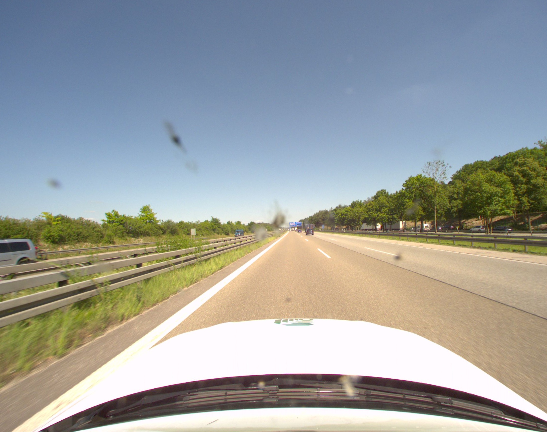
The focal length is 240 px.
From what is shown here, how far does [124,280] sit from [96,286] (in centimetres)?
67

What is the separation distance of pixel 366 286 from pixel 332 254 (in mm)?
7752

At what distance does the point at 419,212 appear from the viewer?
40.3m

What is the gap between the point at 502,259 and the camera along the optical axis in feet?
32.2

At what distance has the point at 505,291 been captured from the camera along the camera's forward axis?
4.95 m

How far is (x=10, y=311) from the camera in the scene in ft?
10.8

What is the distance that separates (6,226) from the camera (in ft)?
95.5

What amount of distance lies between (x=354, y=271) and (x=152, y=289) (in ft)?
19.9

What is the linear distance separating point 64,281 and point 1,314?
1152 millimetres

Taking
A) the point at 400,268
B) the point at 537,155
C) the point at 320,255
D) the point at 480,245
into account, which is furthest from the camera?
the point at 537,155

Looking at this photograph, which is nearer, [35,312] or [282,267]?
[35,312]

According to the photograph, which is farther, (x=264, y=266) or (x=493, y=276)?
(x=264, y=266)

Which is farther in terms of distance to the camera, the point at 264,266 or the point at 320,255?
the point at 320,255

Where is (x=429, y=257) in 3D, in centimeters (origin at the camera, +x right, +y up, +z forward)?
(750, -197, 1090)

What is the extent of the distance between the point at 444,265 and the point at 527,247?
870cm

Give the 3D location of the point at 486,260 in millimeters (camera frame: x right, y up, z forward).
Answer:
(9106, -1876, 9533)

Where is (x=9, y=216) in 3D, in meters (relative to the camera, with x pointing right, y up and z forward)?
(-31.44, -0.11, 31.16)

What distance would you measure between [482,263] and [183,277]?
10.9 meters

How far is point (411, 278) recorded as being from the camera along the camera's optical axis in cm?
660

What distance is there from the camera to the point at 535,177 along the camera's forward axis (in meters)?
43.4

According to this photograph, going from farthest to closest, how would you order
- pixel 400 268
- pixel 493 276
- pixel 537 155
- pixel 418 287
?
pixel 537 155 → pixel 400 268 → pixel 493 276 → pixel 418 287

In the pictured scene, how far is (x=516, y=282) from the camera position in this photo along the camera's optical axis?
5.74 metres

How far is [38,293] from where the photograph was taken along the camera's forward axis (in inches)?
141
